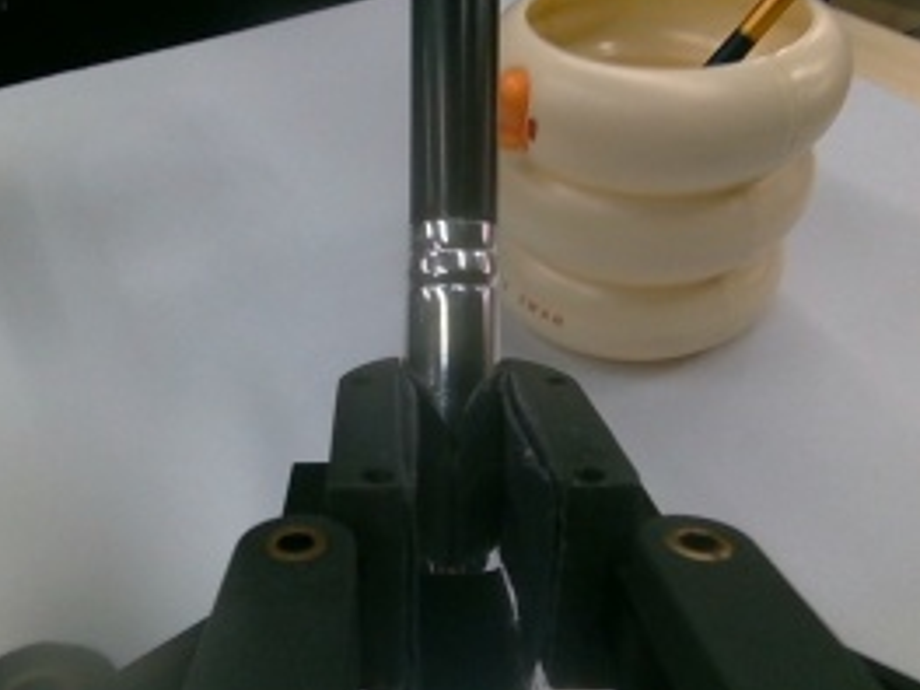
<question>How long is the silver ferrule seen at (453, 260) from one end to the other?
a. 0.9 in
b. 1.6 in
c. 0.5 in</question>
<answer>a.</answer>
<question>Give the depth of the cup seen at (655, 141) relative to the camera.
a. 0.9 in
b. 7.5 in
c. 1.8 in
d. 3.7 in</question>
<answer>b.</answer>
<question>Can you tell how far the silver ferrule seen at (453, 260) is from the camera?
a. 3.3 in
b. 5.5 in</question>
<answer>a.</answer>
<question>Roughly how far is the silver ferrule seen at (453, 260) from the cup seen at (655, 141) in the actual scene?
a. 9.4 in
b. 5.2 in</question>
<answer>b.</answer>
